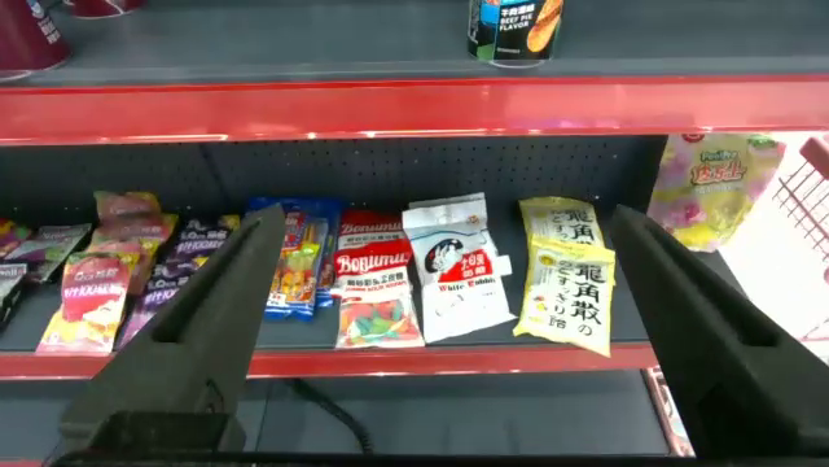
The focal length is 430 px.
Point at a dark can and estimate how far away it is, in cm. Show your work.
Pixel: (514, 30)
Edge pixels: (468, 34), (555, 34)
Size in pixels = 555 - 468 = 87 px
Actual size ≈ 5.9 cm
Depth = focal length × actual size / size in pixels = 430 × 5.9 / 87 = 29.2 cm
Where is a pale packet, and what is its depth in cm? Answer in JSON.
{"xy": [713, 182], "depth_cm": 66.2}
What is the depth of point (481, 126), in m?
0.31
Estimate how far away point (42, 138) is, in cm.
31.6
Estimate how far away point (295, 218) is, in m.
0.73
